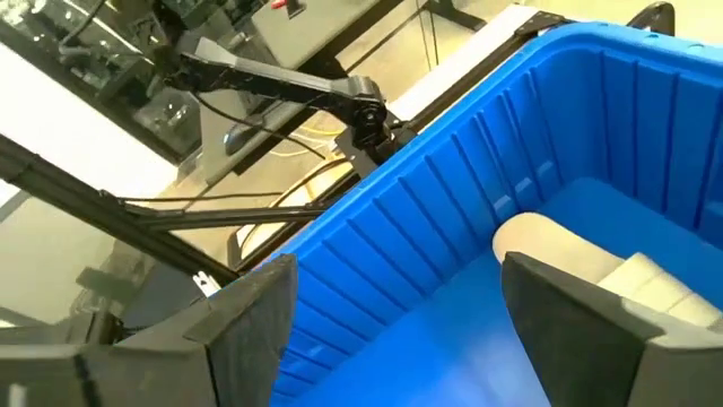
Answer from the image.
1. depth of the spot at pixel [554, 294]
A) 123 millimeters
B) 80 millimeters
B
2. How far away from the viewer does the spot at pixel [275, 36] sit?
A) 535 millimeters
B) 1030 millimeters
C) 278 millimeters
D) 144 millimeters
B
3. Answer this for the image: the spot at pixel [112, 94] closer to the camera than the spot at pixel [327, 100]?
A) Yes
B) No
B
4. Depth estimate for the spot at pixel [8, 94], please.
A) 1391 millimeters
B) 10011 millimeters
C) 5185 millimeters
D) 2686 millimeters
D
5. Distance of the spot at pixel [112, 94] relative to the spot at pixel [554, 294]?
A) 3911 millimeters
B) 424 millimeters
C) 1865 millimeters
D) 889 millimeters
A
6. Straight-line distance, the spot at pixel [275, 36] to the spot at pixel [697, 271]?
A) 434 millimeters
B) 674 millimeters
C) 1045 millimeters
C
7. What is the Euclidean distance between the spot at pixel [331, 68] and the spot at pixel [327, 100]?
A) 238 millimeters
B) 368 millimeters
C) 154 millimeters
D) 99 millimeters
B
8. What's the z-distance of the spot at pixel [331, 68] from the camera?
A) 407 millimeters
B) 871 millimeters
B
